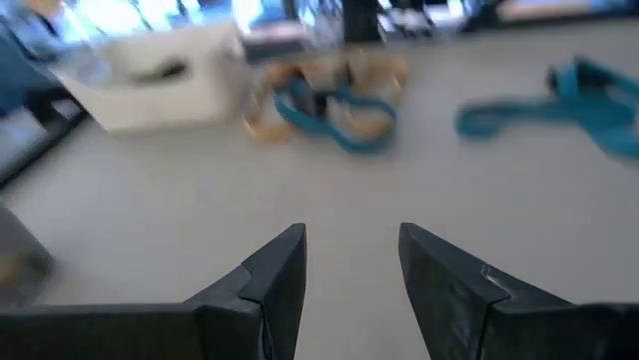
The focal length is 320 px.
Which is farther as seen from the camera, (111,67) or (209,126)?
(111,67)

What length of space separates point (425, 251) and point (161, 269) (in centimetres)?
21.8

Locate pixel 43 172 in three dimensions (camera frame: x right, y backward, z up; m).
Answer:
(-0.312, -0.357, 0.012)

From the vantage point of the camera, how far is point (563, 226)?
0.710ft

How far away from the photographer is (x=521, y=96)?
33.3cm

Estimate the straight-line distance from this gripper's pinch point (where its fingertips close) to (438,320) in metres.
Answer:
0.039

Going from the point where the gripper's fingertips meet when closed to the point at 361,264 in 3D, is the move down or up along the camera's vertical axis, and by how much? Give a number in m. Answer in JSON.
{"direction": "down", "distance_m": 0.036}

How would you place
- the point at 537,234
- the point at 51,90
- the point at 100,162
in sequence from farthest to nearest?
the point at 51,90 → the point at 100,162 → the point at 537,234

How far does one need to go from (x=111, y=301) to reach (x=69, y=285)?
4.5 centimetres

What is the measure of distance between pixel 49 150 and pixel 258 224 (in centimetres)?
31.0

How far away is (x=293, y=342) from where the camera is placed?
86 millimetres

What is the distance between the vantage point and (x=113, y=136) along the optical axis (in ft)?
1.291

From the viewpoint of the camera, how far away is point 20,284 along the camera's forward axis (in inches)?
9.05

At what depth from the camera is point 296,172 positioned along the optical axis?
0.298 meters

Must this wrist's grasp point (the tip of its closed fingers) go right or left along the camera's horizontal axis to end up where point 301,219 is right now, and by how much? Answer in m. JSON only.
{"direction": "left", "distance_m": 0.027}

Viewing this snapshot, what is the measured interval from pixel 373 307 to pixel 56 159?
39.8 centimetres

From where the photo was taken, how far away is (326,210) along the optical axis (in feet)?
0.846

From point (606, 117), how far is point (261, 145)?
1.042 ft

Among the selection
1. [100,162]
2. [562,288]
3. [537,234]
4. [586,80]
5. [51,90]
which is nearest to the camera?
[562,288]

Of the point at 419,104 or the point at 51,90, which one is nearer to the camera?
the point at 419,104

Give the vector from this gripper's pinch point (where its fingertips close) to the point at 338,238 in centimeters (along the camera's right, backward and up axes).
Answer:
(0.2, -12.7, -2.1)

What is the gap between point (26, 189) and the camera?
13.27 inches

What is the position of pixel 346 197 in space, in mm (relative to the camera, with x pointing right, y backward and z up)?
(20, -265, -12)

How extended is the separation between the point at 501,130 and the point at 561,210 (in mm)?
100

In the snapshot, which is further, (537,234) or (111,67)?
(111,67)

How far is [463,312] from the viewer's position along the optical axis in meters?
0.066

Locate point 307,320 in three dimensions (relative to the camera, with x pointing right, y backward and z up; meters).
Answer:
(-0.009, -0.195, -0.083)
